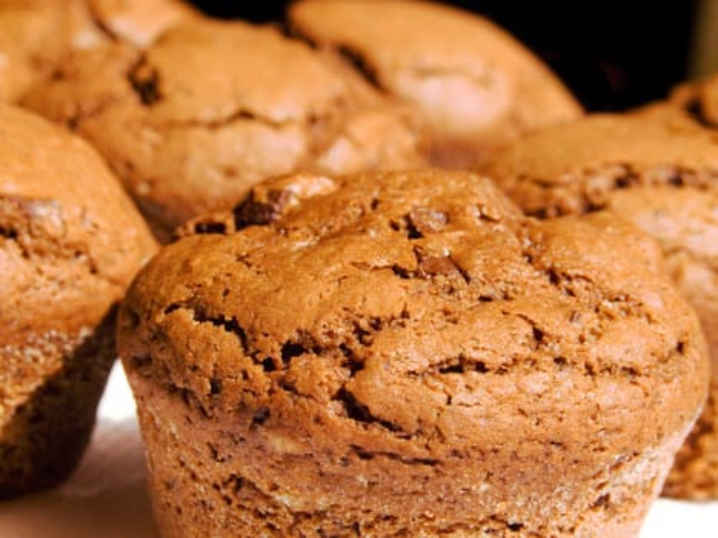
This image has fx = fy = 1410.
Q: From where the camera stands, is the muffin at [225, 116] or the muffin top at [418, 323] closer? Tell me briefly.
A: The muffin top is nearer.
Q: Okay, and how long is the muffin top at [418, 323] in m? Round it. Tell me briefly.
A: I'd say 0.08 m.
